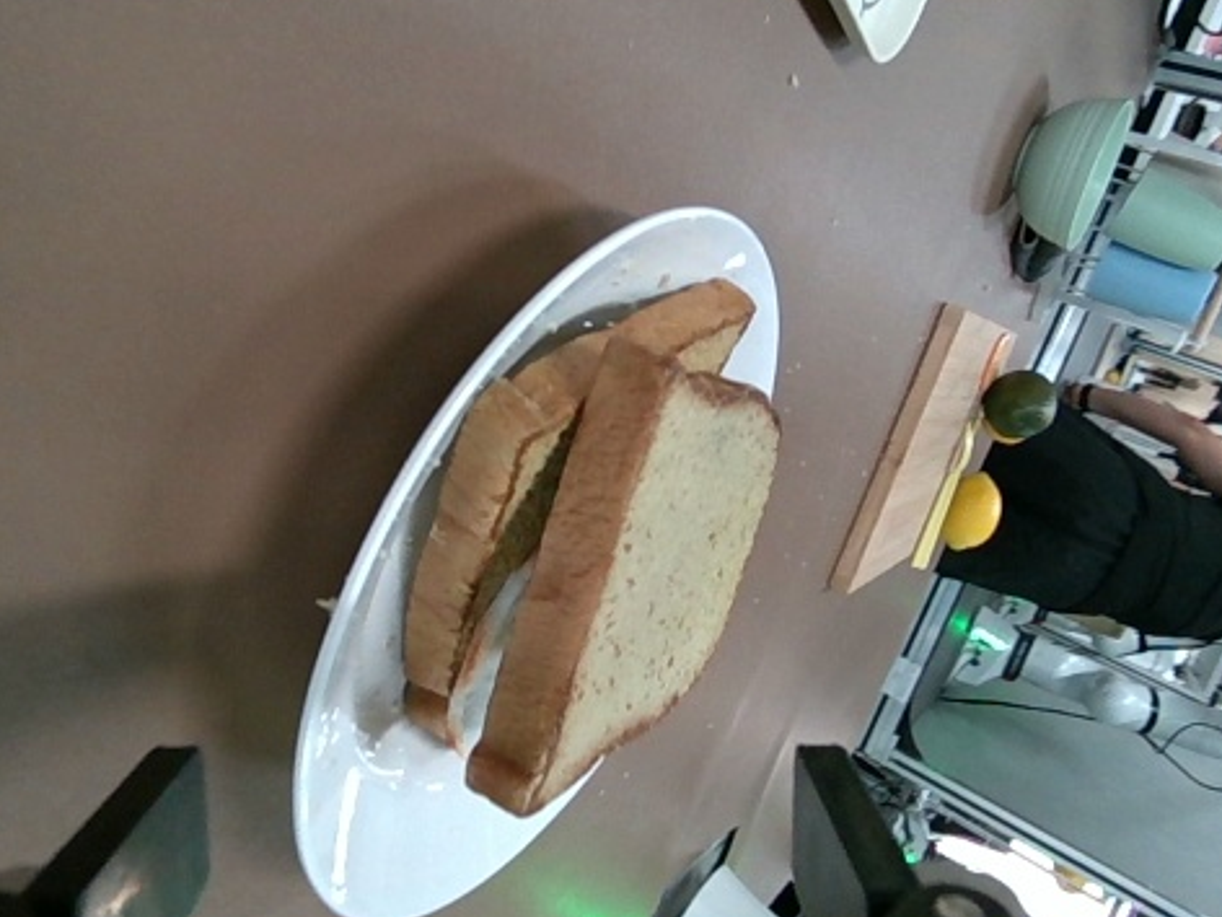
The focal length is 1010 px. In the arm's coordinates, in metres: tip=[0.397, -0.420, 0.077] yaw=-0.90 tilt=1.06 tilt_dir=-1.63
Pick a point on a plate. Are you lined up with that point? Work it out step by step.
Plate: at (379, 853)
Where the gripper would land if lowered vertically: (182, 538)
Gap right in the picture ~ 0.008 m
Gap up in the picture ~ -0.125 m
Picture right, in the arm's axes = (cos(yaw), sin(yaw)) = (cos(-0.90), sin(-0.90)) = (0.622, -0.783)
Picture up, in the arm's axes = (-sin(yaw), cos(yaw)) = (0.783, 0.622)
Move = gap right * picture right + gap up * picture up = 0.008 * (0.622, -0.783) + (-0.125) * (0.783, 0.622) = (-0.093, -0.084) m
New position = tip + move = (0.397, -0.420) + (-0.093, -0.084) = (0.304, -0.504) m
Length of the move = sqrt((-0.093)**2 + (-0.084)**2) = 0.125 m
Lined up (within 0.02 m)? 0.125 >= 0.02, so no
